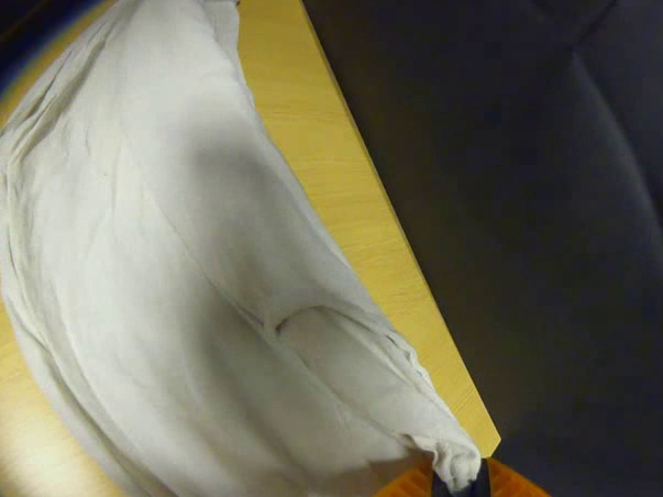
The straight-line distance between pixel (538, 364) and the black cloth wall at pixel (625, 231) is 21 cm.
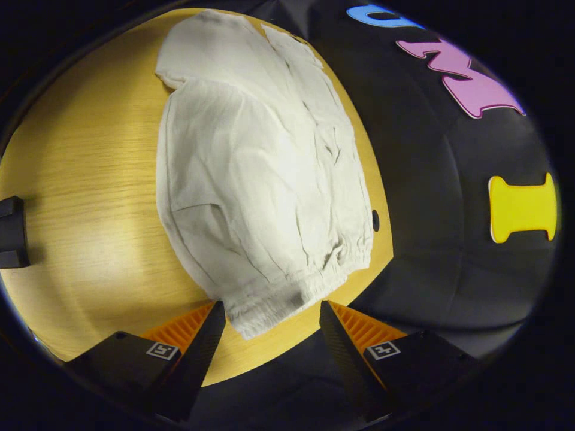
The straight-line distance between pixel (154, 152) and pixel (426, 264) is 66 cm.
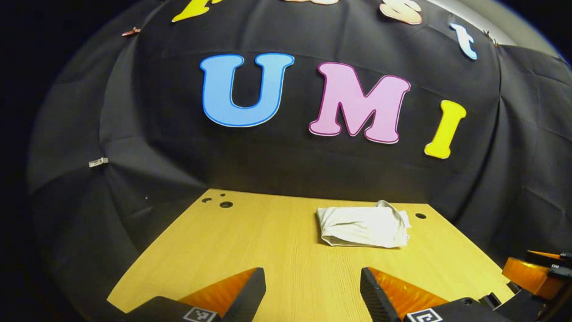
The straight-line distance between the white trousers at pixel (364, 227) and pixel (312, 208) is 25 cm.
